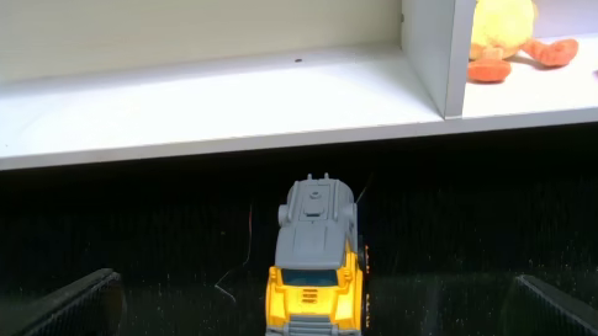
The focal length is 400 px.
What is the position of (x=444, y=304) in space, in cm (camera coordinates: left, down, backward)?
(-10.0, 9.5, -27.5)

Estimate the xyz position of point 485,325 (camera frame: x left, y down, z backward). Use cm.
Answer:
(-12.1, 10.3, -25.8)

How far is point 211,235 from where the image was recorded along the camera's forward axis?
35.9 centimetres

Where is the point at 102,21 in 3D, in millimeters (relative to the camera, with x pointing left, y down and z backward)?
(227, -170, -459)

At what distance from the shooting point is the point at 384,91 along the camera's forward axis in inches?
13.52

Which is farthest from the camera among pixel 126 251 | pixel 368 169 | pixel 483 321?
pixel 368 169

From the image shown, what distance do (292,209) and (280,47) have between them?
0.269 meters

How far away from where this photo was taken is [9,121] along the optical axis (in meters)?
0.386

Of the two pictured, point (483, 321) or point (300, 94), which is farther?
point (300, 94)

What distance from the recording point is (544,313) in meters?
0.082

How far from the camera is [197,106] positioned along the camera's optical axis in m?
0.360

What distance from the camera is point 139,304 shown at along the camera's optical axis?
29.7 centimetres

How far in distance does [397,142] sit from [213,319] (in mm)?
295

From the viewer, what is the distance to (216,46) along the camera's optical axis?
471 millimetres

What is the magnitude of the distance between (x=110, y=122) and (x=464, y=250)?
1.046ft

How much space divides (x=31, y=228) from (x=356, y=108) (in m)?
0.343

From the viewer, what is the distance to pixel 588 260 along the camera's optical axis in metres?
0.297

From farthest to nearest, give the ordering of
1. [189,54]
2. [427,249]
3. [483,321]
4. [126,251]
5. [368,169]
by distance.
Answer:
[189,54], [368,169], [126,251], [427,249], [483,321]

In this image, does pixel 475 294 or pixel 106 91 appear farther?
pixel 106 91

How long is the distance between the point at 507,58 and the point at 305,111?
212mm

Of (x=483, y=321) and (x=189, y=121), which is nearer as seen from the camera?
(x=483, y=321)

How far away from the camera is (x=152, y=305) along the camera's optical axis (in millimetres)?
295

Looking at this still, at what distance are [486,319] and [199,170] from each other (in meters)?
0.324
